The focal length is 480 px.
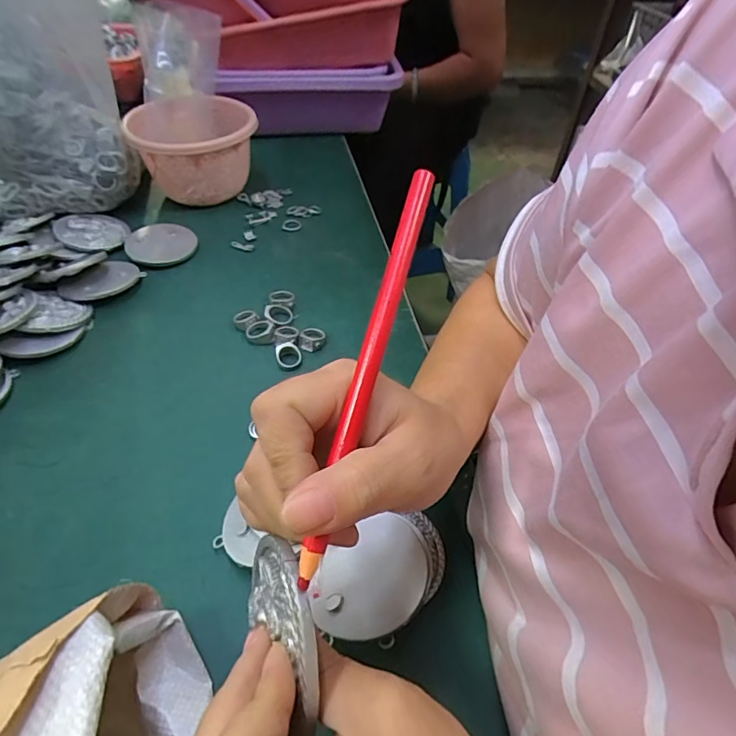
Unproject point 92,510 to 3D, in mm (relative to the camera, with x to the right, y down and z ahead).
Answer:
(-191, 99, 330)

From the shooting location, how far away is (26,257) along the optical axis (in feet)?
1.428

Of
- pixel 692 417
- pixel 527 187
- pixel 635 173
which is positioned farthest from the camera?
pixel 527 187

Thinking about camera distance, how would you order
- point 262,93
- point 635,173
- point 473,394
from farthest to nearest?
point 262,93 → point 473,394 → point 635,173

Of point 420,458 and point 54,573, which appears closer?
point 420,458

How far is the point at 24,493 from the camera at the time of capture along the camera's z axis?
0.333 m

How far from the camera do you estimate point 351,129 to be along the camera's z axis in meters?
0.717

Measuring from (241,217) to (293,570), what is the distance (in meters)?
0.486

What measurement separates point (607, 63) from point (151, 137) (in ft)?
4.278

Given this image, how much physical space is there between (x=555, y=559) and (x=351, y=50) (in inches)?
25.31

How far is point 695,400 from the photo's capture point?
15.4cm

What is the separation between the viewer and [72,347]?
42.2 cm

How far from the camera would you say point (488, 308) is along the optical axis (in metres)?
0.318

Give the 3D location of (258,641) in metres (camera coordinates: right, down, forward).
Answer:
(-0.041, 0.102, 0.178)

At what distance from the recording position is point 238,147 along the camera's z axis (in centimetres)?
54.2

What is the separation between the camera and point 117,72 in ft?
2.313

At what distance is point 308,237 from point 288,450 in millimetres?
437

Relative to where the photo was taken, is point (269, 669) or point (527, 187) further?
point (527, 187)

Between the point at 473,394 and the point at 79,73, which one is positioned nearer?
the point at 473,394

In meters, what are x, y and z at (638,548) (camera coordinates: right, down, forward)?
(0.090, 0.060, 0.159)

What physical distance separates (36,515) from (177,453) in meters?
0.096

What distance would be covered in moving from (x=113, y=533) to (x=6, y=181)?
418 millimetres

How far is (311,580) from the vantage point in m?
0.164
